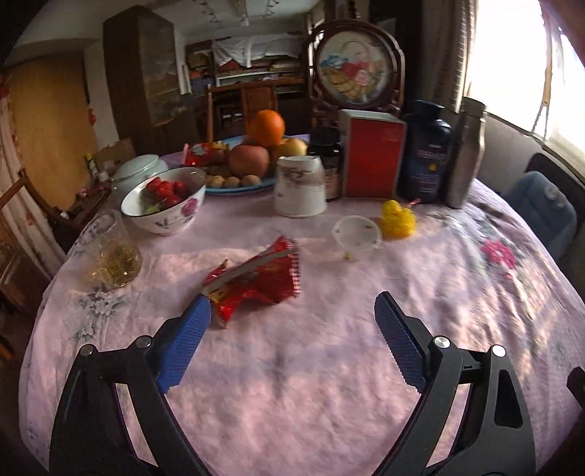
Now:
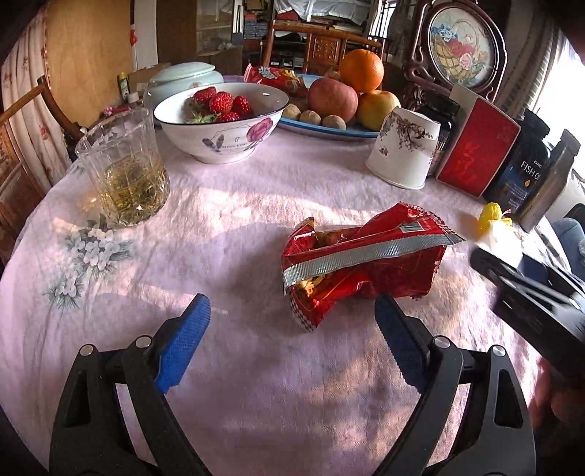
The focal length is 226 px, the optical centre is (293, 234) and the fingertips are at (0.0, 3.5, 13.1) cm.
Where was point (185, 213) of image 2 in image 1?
[153, 272]
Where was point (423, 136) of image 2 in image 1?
[304, 174]
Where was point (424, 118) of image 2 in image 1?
[299, 160]
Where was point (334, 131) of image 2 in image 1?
[249, 189]
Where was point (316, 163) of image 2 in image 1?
[235, 218]
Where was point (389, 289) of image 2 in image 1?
[274, 293]
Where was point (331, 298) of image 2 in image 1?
[230, 303]
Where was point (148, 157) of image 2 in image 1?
[124, 240]
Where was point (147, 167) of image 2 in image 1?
[125, 246]
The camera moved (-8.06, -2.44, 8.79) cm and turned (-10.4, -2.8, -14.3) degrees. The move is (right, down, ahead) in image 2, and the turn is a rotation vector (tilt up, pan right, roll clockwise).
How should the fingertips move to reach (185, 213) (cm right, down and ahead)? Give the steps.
In image 1: (153, 272)
Lens distortion: too large to triangulate
Depth by eye: about 17.9 cm
Right of the camera: about -9.4 cm
Down from the camera: about -1.8 cm
Offset = (right, down, depth) - fingertips = (-9.4, -1.8, 17.9) - (0.0, 3.5, 13.1) = (-9.4, -5.3, 4.8) cm
Would closing now pinch that exact spot? no
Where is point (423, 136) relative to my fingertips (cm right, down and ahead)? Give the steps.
In image 1: (304, 174)
Lens distortion: too large to triangulate
Depth by eye: about 19.1 cm
Right of the camera: about 13.7 cm
Down from the camera: about -10.2 cm
Offset = (right, down, depth) - fingertips = (13.7, -10.2, 19.1) - (0.0, 3.5, 13.1) = (13.7, -13.7, 6.0) cm
Would closing now pinch that exact spot? no
